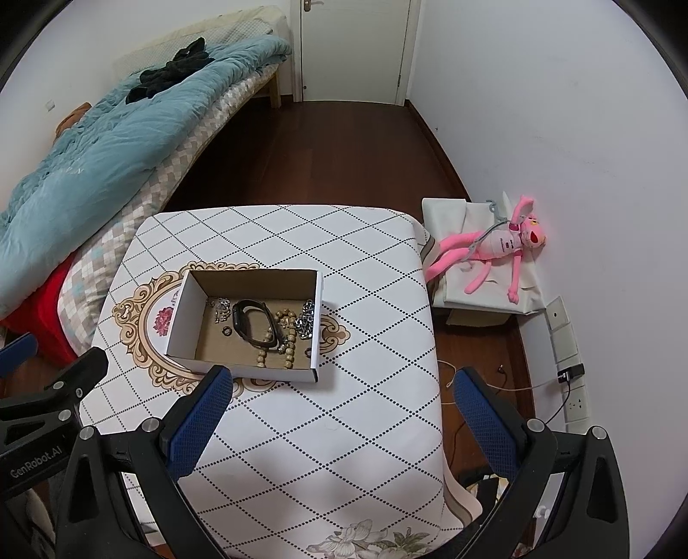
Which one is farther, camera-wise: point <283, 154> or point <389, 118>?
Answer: Point <389, 118>
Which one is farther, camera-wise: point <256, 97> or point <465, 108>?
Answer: Point <256, 97>
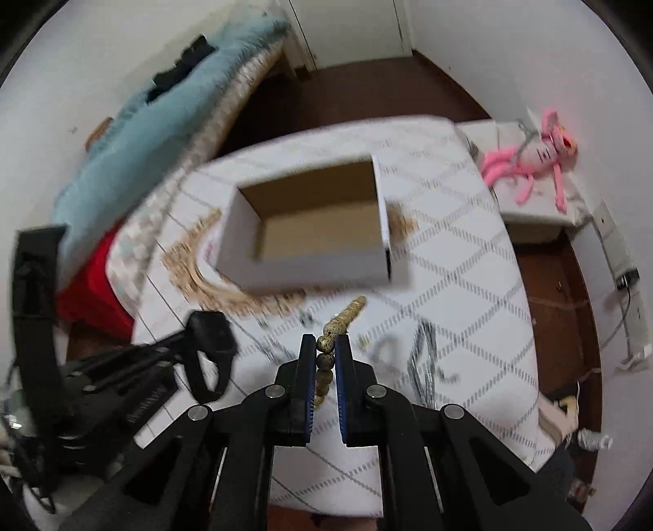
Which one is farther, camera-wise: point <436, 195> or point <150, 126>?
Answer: Point <150, 126>
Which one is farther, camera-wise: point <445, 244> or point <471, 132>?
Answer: Point <471, 132>
